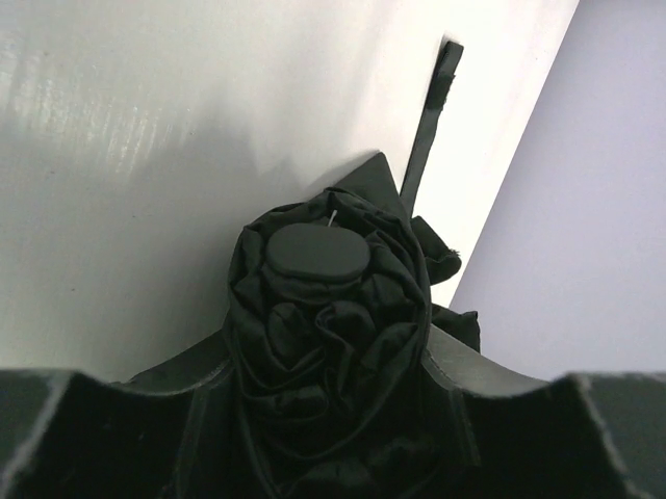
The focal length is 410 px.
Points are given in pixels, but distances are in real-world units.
Q1. Quick check: how far is point (239,79) from point (514,113)?
A1. Approximately 48.1 centimeters.

Q2. Which one is farther, camera-wise: point (514,113) or point (573,296)?
A2. That would be point (573,296).

Q3. Identify the one closer to the camera: point (17,198) or point (239,79).
A3. Point (17,198) is nearer.

Q4. depth from camera for point (281,230)
A4. About 10.5 centimeters.

Q5. Please tell me the depth of point (133,306) as seen from the camera.
A5. Approximately 10.5 centimeters.

Q6. Find the depth of point (350,27).
A6. The depth is 13.8 centimeters.

Q7. Estimate, in the real 3D scene, the distance from point (350,27) to point (281,230).
A7. 8.1 centimeters or so.

Q8. Compute the norm of the vector from point (573,296) to point (17,198).
A8. approx 75.9 centimeters

